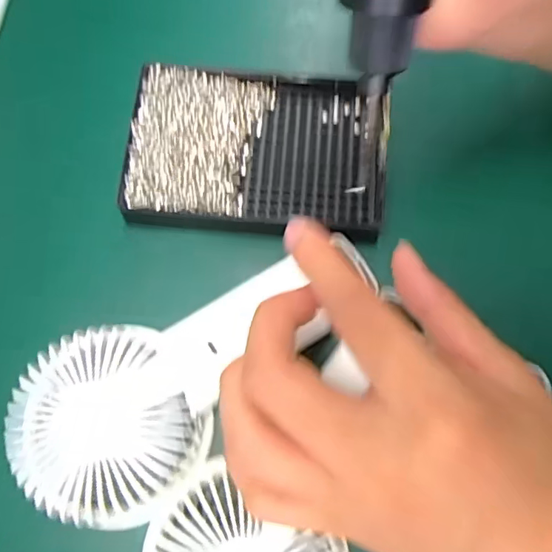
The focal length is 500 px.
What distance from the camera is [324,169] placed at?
10.79 inches

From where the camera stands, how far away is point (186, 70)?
278 millimetres

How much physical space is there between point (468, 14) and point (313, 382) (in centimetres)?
12.9

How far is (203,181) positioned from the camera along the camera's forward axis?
0.265m

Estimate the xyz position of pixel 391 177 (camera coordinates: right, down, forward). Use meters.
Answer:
(0.070, -0.059, 0.304)

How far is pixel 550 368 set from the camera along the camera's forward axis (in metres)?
0.253

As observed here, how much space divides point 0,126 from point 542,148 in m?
0.320

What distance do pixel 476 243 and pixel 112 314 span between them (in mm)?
208

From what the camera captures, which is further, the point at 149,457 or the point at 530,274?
the point at 530,274

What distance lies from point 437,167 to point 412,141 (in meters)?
0.022

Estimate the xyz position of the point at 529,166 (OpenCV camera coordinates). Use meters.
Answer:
(0.150, -0.065, 0.297)

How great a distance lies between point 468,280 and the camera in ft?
0.925

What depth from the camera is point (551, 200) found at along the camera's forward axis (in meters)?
0.292

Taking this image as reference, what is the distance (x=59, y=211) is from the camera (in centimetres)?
27.9

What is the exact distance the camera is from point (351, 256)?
25.4 cm

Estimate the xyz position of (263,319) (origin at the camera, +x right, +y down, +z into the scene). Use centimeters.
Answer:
(-0.4, 1.5, 17.6)

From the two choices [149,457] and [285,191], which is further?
[285,191]

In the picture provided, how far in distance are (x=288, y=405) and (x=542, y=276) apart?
19.7cm

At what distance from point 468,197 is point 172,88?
0.601 ft

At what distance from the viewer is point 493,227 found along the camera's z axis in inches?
11.55

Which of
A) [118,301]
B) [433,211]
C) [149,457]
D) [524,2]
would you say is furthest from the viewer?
[433,211]

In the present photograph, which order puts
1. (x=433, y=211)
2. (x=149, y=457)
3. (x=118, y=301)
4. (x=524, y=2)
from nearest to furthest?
(x=524, y=2) < (x=149, y=457) < (x=118, y=301) < (x=433, y=211)

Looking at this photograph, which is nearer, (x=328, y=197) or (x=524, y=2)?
(x=524, y=2)
